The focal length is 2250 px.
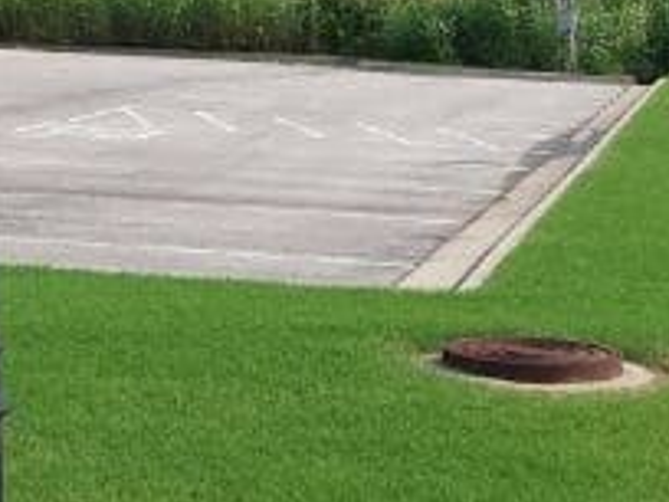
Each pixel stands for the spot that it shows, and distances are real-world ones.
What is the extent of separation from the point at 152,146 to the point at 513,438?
1359 centimetres

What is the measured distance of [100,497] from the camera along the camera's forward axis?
6787 millimetres

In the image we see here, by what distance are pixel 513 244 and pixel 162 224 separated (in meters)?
2.36

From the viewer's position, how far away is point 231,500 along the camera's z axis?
6814 millimetres

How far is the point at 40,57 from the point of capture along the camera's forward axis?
126ft

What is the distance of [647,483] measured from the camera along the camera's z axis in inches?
282

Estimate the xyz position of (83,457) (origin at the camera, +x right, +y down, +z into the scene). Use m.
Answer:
(-0.82, 0.67, 7.29)

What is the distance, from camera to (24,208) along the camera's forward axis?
15327mm

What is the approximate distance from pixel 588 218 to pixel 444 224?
111cm

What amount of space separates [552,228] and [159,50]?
30303mm

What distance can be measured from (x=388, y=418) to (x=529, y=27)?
33089 millimetres

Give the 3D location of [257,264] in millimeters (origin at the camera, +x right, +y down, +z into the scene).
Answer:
(-441, 75, 12859)

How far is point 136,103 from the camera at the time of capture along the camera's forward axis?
88.5 ft

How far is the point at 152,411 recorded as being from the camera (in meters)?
8.04

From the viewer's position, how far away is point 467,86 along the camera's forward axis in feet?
111

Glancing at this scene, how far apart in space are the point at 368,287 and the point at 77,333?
2.48 meters

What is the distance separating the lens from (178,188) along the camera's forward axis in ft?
56.3

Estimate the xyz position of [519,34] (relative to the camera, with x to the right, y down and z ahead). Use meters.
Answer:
(3.26, -3.83, 40.61)
